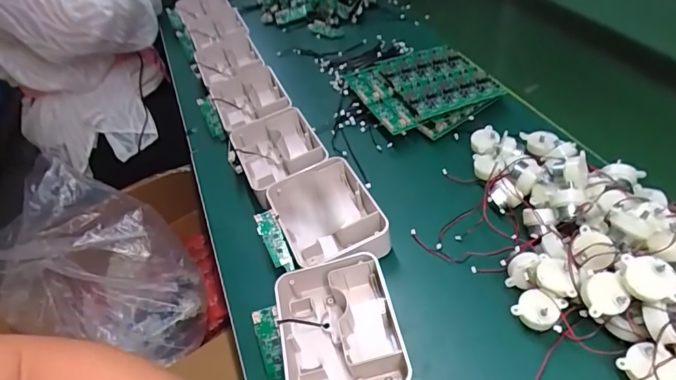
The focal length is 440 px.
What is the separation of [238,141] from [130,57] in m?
0.498

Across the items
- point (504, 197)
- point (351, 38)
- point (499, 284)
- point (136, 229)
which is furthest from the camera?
point (136, 229)

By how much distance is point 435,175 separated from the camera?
0.505 meters

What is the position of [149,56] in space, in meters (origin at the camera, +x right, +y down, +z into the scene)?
(-0.415, -0.294, 0.972)

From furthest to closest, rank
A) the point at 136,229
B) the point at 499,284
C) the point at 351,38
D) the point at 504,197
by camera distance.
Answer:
the point at 136,229
the point at 351,38
the point at 504,197
the point at 499,284

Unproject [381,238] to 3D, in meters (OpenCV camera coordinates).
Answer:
(0.045, 0.050, 0.459)

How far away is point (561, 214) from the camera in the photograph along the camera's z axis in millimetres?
408

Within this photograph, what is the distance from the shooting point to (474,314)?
395mm

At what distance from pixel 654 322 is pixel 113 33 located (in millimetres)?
948

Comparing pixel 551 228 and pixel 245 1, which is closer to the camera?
pixel 551 228

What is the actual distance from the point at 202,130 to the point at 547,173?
1.548ft

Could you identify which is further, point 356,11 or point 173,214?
point 173,214

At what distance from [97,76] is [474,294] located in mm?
859

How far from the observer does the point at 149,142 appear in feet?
3.176

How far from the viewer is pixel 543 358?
1.183ft

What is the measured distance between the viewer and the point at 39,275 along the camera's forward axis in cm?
81.0

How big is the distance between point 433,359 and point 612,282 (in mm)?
155

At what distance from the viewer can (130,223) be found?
2.721 feet

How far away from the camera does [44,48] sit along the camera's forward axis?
77.3 centimetres

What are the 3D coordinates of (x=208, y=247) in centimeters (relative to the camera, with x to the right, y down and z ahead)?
(-32.3, 14.2, 110.3)

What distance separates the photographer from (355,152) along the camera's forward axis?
57.6 centimetres

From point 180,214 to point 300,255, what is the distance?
2.096 ft
